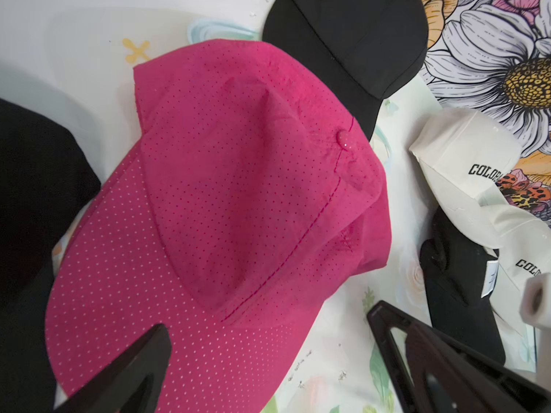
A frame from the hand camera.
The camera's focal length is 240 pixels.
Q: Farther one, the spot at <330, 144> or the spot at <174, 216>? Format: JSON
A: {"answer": "spot at <330, 144>"}
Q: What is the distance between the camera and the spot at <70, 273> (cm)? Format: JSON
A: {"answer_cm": 14}
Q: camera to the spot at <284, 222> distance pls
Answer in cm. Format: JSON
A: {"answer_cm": 13}
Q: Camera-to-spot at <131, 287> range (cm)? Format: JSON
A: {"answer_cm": 14}
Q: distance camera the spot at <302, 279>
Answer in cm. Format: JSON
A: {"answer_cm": 16}
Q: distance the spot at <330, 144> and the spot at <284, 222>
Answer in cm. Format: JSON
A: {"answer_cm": 7}
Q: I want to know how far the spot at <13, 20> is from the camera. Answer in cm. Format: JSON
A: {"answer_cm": 15}
